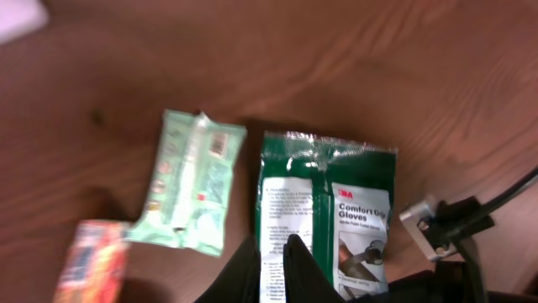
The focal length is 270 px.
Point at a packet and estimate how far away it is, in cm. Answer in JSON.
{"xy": [92, 274], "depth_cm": 20.2}
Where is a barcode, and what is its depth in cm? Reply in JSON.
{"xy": [219, 142], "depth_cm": 29.1}
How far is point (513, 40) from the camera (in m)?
0.477
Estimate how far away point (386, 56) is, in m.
0.393
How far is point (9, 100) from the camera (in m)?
0.261
